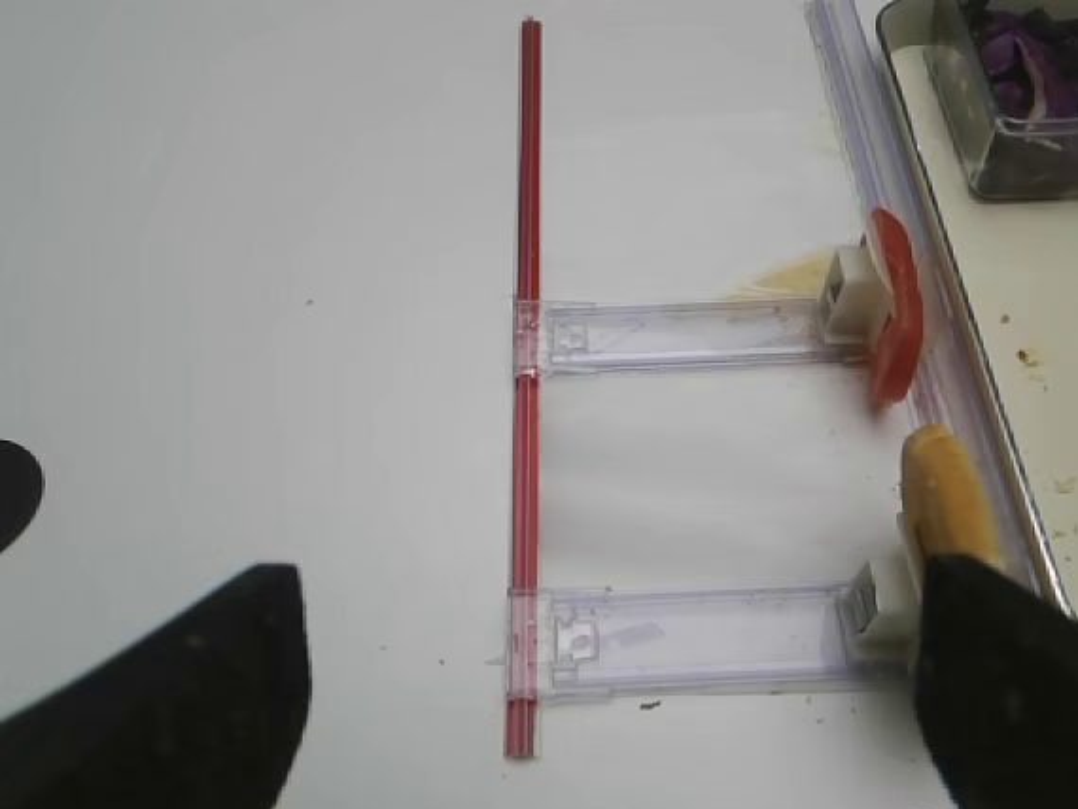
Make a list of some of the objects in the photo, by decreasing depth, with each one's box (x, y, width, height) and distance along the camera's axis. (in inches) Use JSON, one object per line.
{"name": "clear plastic strip", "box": [516, 299, 350, 77], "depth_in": 16.0}
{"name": "clear plastic strip", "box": [806, 0, 264, 612], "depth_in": 15.2}
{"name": "black round object", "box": [0, 440, 43, 112], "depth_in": 14.8}
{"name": "white plastic block", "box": [819, 246, 74, 100], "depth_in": 14.7}
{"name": "clear plastic strip", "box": [509, 584, 397, 119], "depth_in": 13.1}

